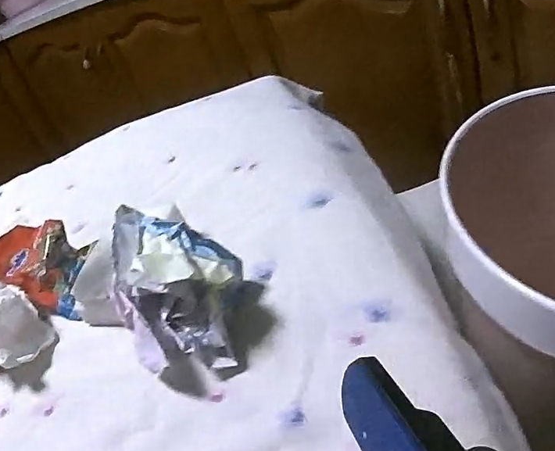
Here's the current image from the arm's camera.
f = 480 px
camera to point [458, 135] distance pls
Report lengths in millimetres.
~279 millimetres
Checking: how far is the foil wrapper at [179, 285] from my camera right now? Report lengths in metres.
~0.216 metres
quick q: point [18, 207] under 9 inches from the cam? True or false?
False
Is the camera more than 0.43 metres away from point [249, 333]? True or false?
False
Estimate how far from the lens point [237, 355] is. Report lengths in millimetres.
~235 millimetres
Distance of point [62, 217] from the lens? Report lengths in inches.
~15.5 inches
